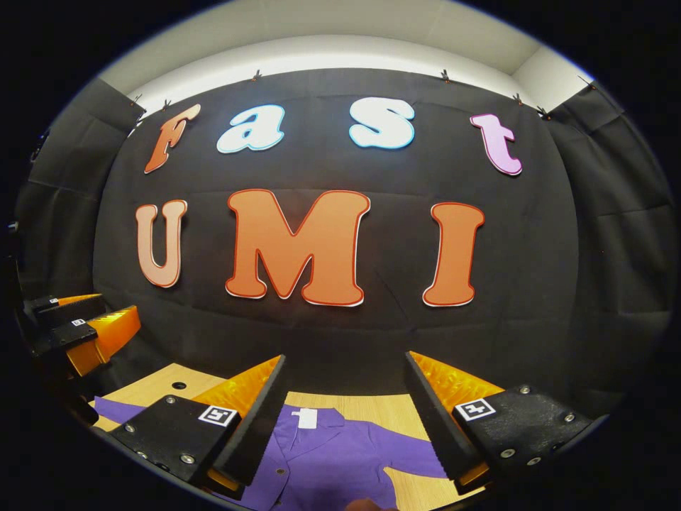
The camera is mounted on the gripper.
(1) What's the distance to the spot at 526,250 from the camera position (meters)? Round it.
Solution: Around 0.54 m.
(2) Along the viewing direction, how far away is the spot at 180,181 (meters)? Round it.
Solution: Roughly 0.55 m.
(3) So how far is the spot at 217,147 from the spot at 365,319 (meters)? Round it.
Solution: Looks like 0.72 m.
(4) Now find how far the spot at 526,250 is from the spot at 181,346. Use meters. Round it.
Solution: My estimate is 1.22 m.
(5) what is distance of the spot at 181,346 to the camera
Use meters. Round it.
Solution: That's 0.61 m.
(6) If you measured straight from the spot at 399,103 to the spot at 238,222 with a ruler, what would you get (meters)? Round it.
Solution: Roughly 0.61 m.
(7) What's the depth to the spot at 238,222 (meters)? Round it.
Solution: I'd say 0.54 m.
